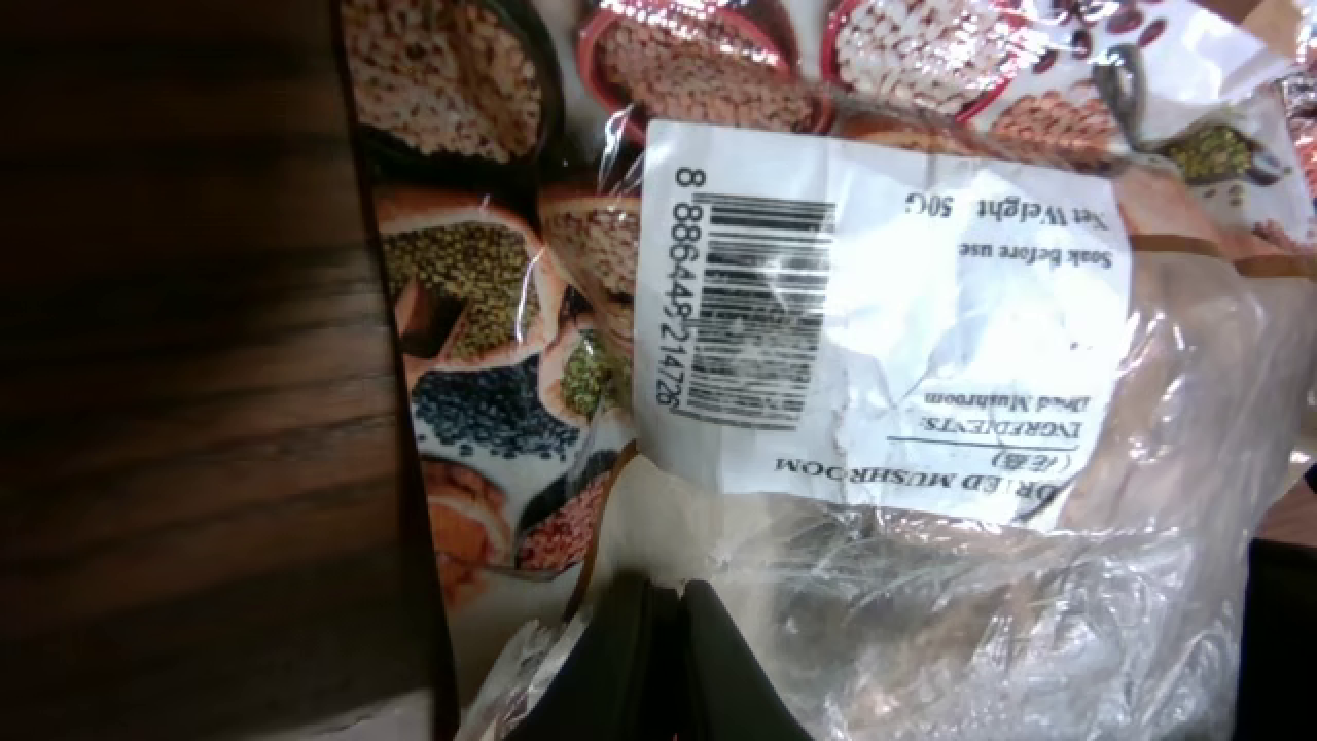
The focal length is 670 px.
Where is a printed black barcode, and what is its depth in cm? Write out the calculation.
Pixel: (756, 326)
Endpoints: (747, 426), (765, 198)
Apparent span = sqrt((765 - 747)^2 + (426 - 198)^2) = 229 px
True span ≈ 3.0 cm
Distance from the camera = focal length * true span / apparent span = 670 * 3.0 / 229 = 8.8 cm
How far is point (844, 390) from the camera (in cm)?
9.1
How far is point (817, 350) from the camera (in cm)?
8.8
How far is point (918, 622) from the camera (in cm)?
11.2
